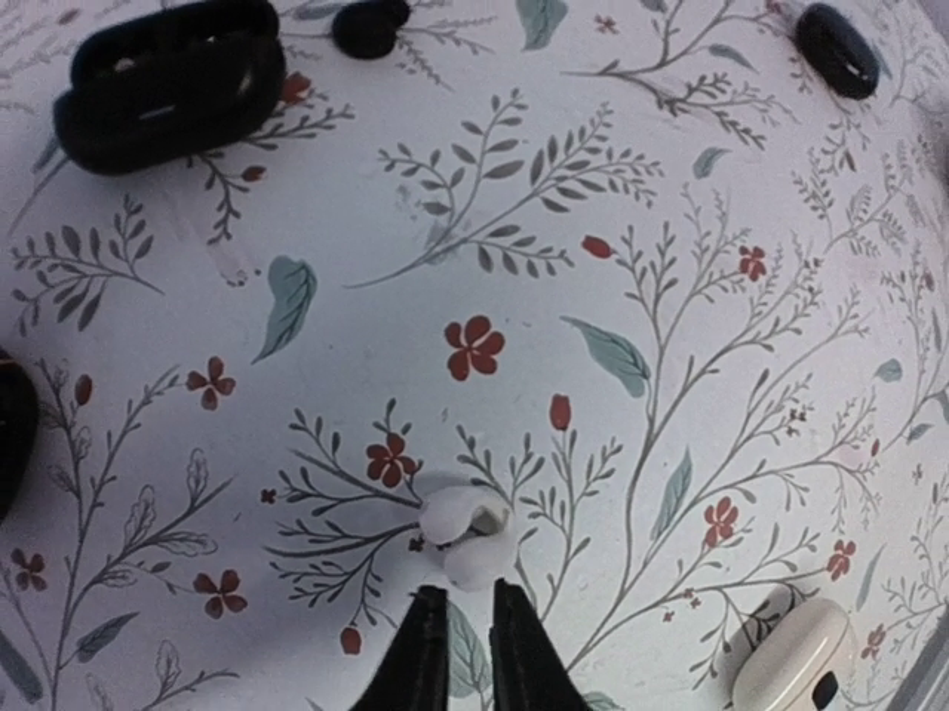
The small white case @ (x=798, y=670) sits 12 centimeters from the camera.
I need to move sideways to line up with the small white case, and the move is 11 centimeters right.
